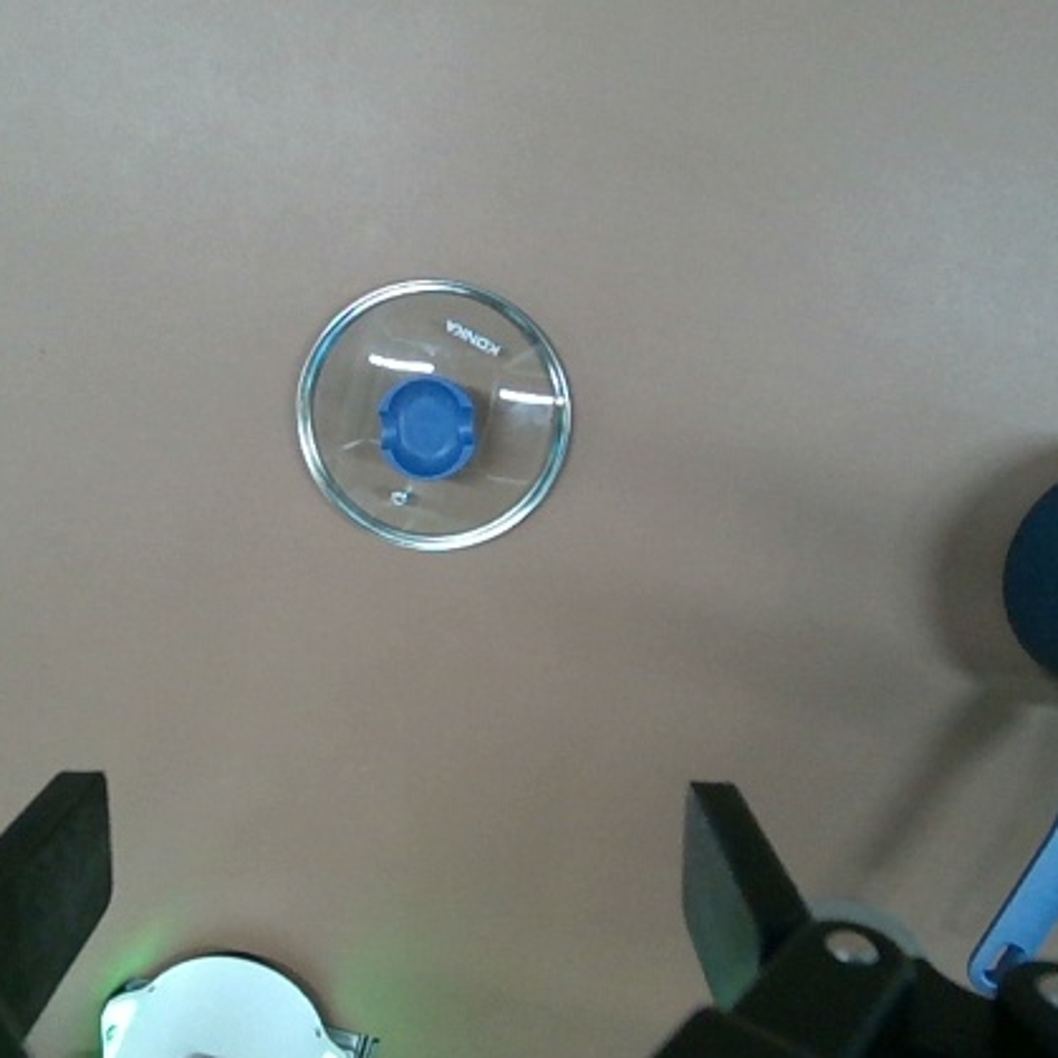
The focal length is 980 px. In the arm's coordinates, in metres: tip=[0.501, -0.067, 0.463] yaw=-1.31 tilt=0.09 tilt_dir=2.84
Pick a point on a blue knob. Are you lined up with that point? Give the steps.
Blue knob: pixel (427, 417)
Going straight down, the gripper lands at: (480, 443)
Gap right in the image ≈ -0.028 m
Gap up in the image ≈ 0.023 m
Image right, in the arm's axes = (cos(yaw), sin(yaw)) = (cos(-1.31), sin(-1.31)) = (0.258, -0.966)
Image up, in the arm's axes = (-sin(yaw), cos(yaw)) = (0.966, 0.258)
Move = gap right × image right + gap up × image up = -0.028 × (0.258, -0.966) + 0.023 × (0.966, 0.258) = (0.015, 0.033) m
Goal = tip + move = (0.501, -0.067) + (0.015, 0.033) = (0.516, -0.034) m
Length of the move = √(0.015² + 0.033²) = 0.036 m
Lined up (within 0.02 m)? 0.036 ≥ 0.02, so no
